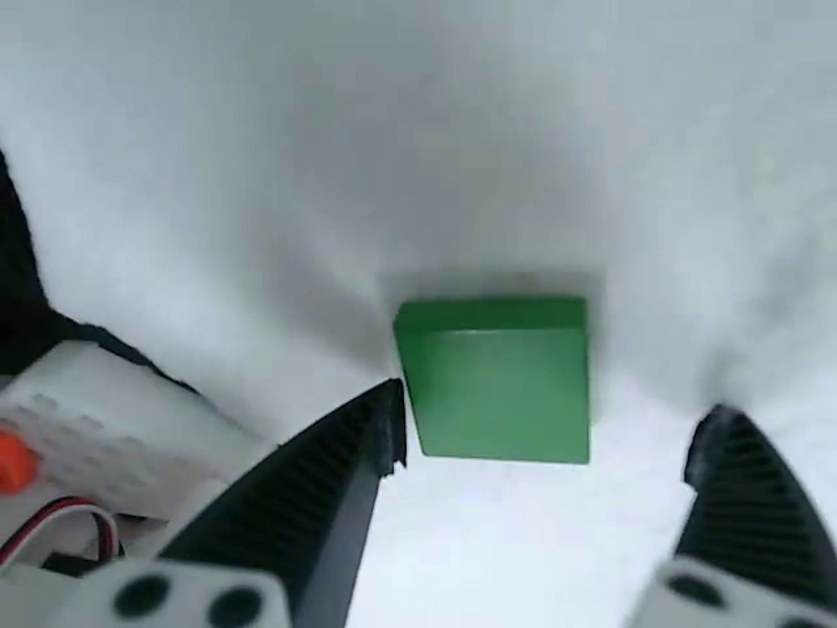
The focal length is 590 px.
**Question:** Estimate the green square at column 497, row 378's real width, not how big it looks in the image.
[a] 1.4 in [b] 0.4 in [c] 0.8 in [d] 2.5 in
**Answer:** a

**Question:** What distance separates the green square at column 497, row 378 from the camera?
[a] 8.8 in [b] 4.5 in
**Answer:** b

